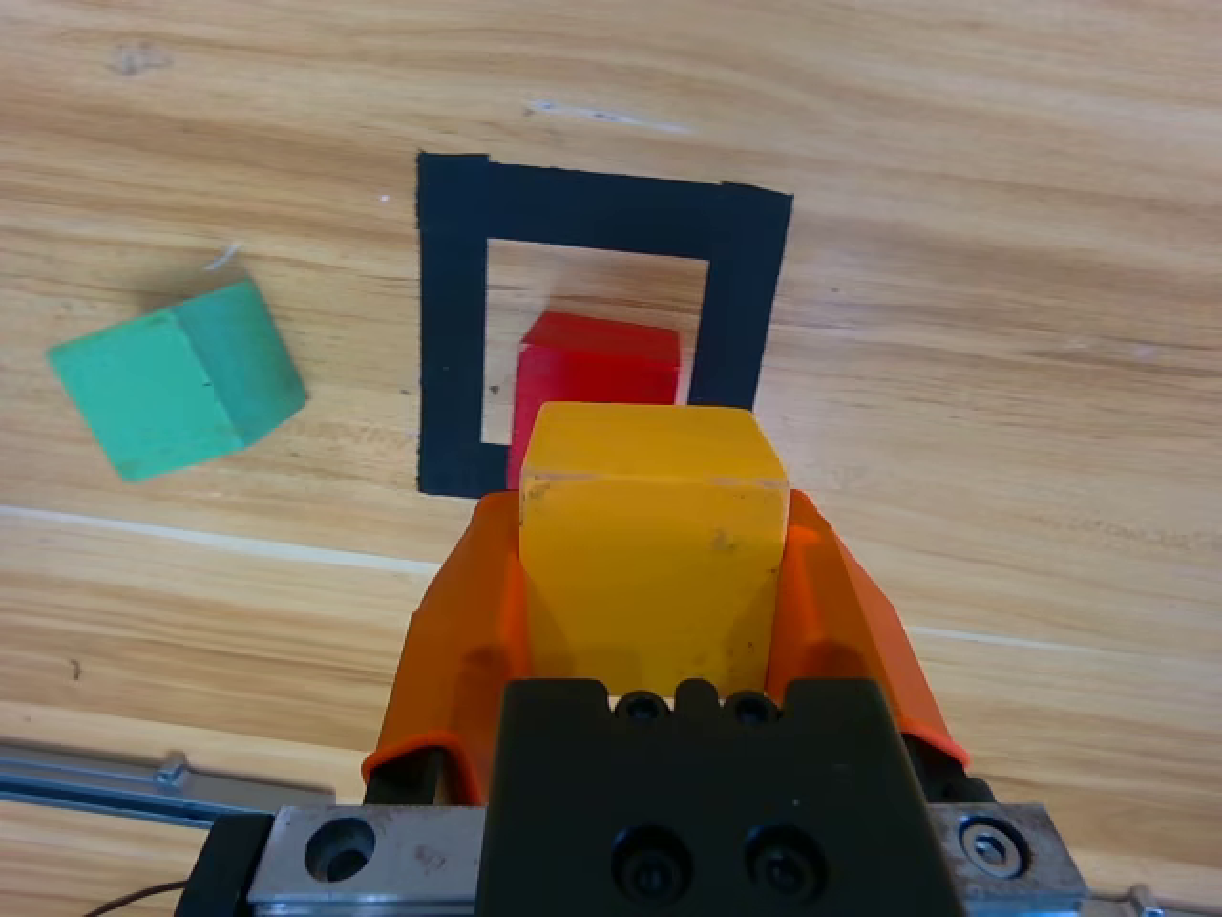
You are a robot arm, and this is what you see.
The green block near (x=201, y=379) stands 4cm high.
